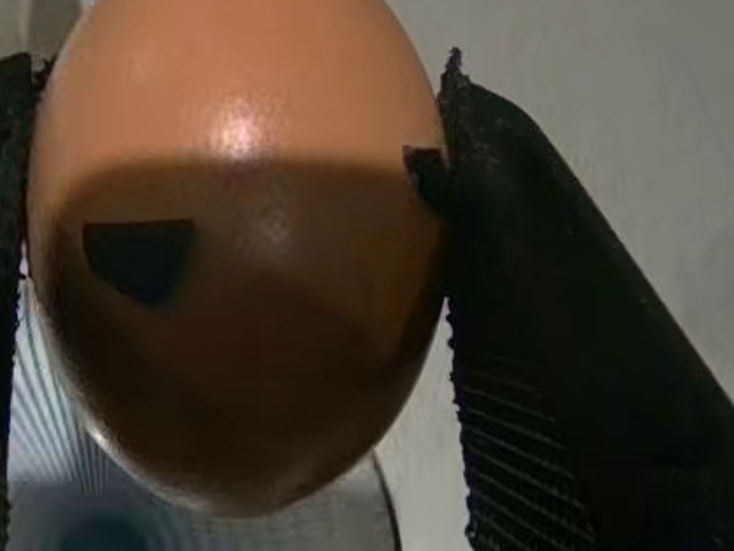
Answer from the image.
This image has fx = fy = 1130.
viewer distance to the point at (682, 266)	49.8cm.
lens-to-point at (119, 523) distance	36.6cm.
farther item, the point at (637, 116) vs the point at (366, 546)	The point at (637, 116).
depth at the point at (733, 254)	51.1cm.
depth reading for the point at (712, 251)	50.7cm.
